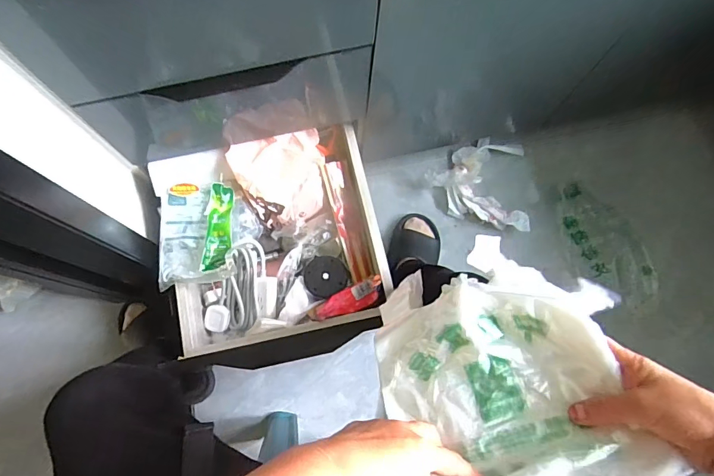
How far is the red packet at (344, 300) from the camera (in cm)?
77.8
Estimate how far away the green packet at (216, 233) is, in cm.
79.3
